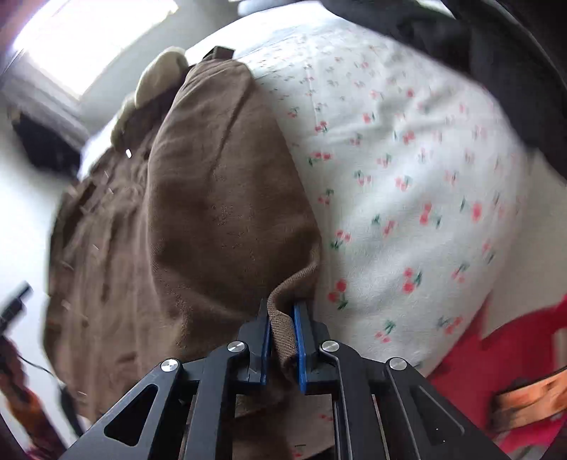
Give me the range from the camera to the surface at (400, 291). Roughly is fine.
103 millimetres
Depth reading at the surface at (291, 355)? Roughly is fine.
78 millimetres
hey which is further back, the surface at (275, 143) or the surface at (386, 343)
the surface at (275, 143)
